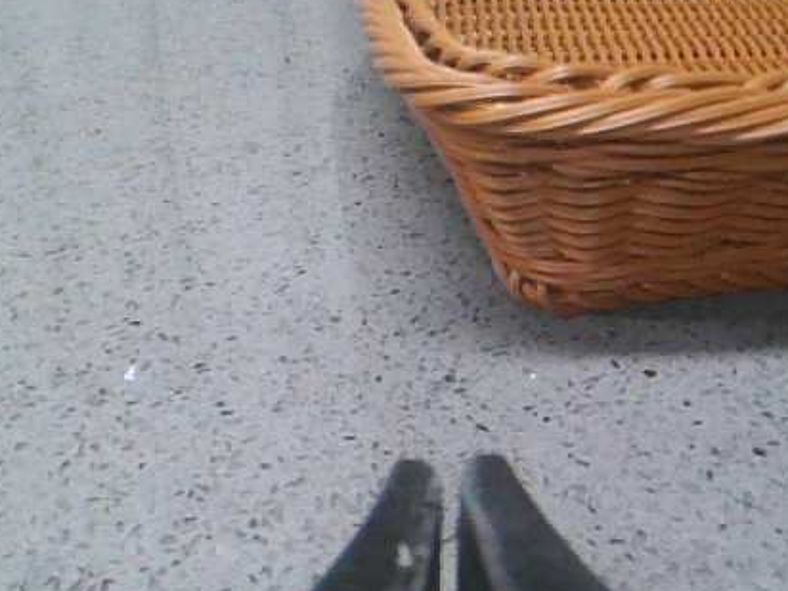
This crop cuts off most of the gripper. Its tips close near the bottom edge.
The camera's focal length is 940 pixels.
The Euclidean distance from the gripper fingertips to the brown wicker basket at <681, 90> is 9.7 cm.
